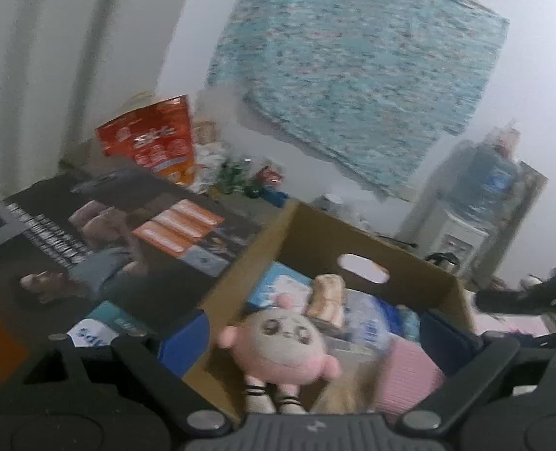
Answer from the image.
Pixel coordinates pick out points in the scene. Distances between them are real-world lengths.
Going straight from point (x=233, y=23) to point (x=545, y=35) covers one hundred seventy-one centimetres.
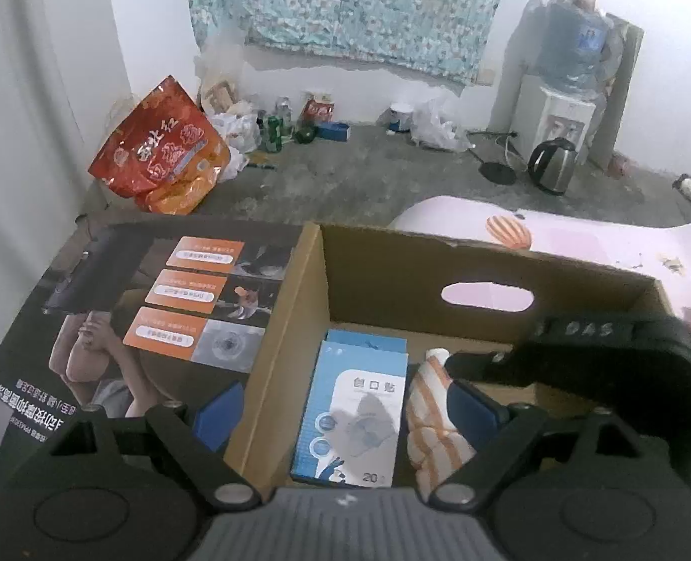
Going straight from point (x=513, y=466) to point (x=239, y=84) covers one hundred seventy-three centimetres.
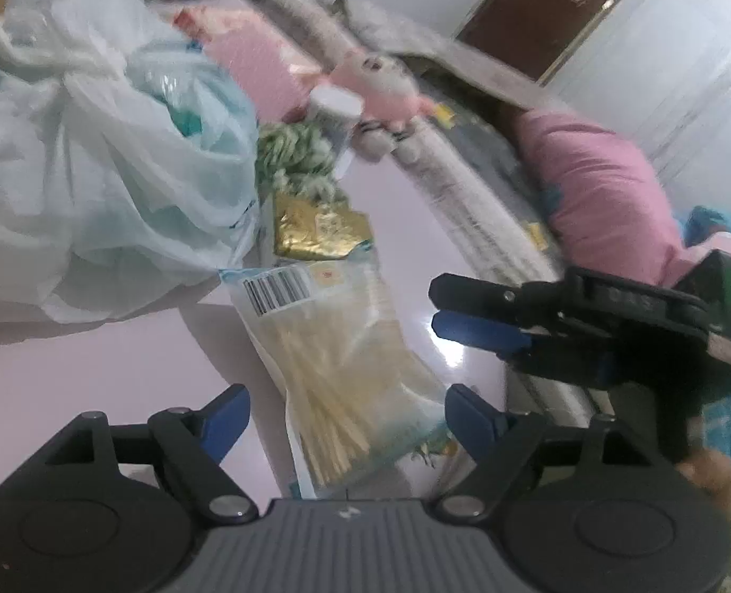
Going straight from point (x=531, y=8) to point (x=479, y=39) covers forty-eight centimetres.
